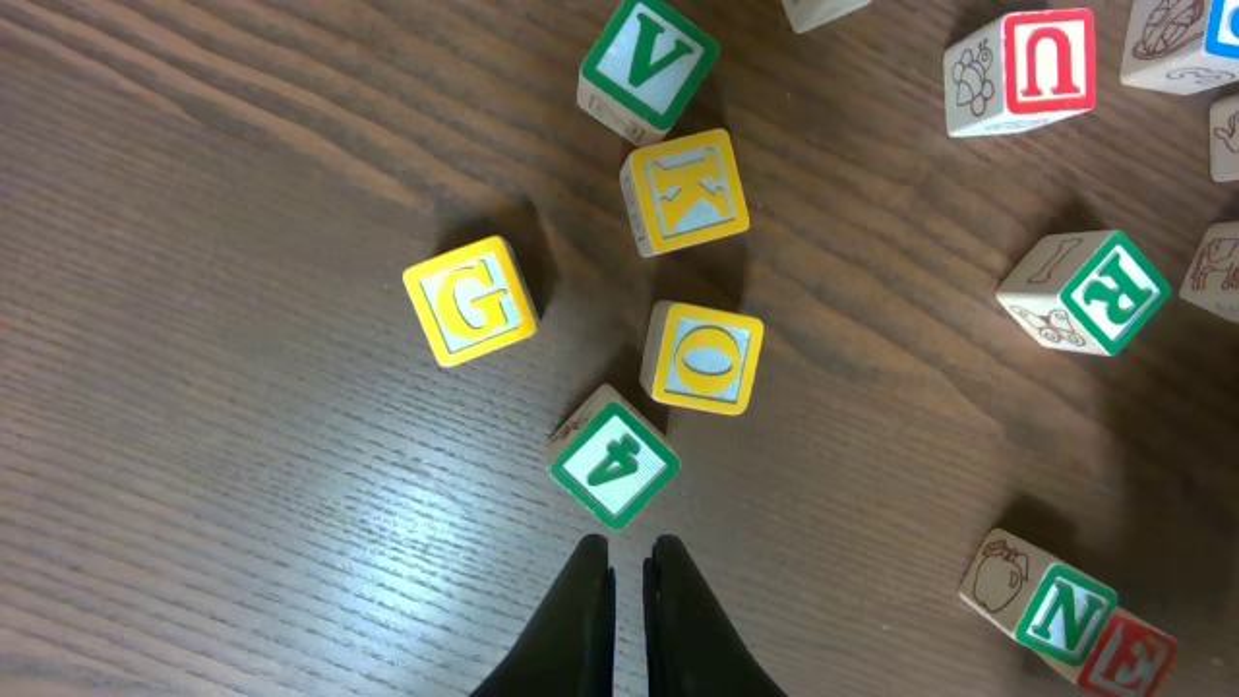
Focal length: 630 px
Is the width of the yellow block seen at (467, 287) above 2 cm?
[1] Yes [2] No
1
how far is the yellow block seen at (467, 287) from the red-faced cube seen at (1021, 66) in real life
[1] 18 cm [2] 38 cm [3] 8 cm
1
